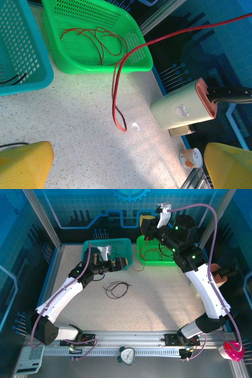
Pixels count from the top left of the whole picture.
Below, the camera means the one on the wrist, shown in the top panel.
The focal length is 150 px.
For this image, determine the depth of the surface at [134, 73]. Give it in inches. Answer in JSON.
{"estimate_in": 25.6}
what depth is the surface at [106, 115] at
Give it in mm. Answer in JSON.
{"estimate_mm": 466}
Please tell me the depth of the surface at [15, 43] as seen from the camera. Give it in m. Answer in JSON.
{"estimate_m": 0.316}
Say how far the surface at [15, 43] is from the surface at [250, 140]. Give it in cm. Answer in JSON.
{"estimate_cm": 81.2}
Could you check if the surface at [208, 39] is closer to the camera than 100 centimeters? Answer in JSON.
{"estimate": true}
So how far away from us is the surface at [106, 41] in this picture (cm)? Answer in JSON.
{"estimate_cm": 59.5}
